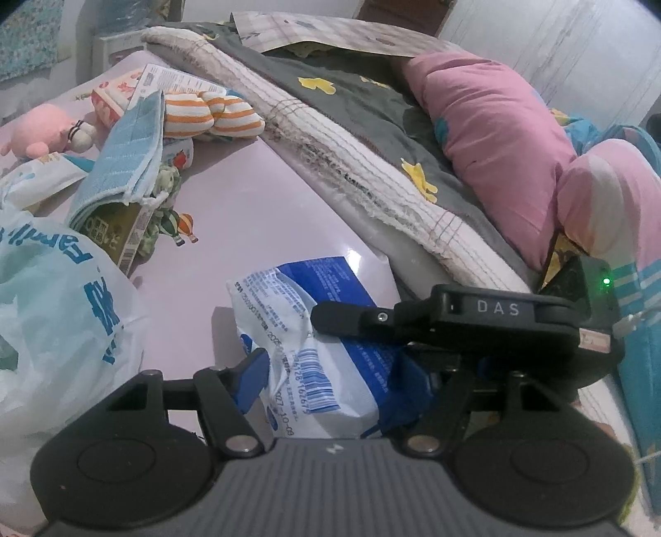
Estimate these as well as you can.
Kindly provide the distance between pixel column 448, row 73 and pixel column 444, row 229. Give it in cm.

It comes to 33.1 cm.

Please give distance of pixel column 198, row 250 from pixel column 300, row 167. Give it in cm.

It comes to 15.9 cm.

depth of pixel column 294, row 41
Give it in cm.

Roughly 45.2 cm from the viewpoint.

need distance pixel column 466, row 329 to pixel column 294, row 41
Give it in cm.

Best guess: 59.1 cm.

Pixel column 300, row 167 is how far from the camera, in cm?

Depth: 34.0 cm.

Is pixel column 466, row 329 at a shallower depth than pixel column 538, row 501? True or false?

False.

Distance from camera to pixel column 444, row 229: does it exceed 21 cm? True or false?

True.

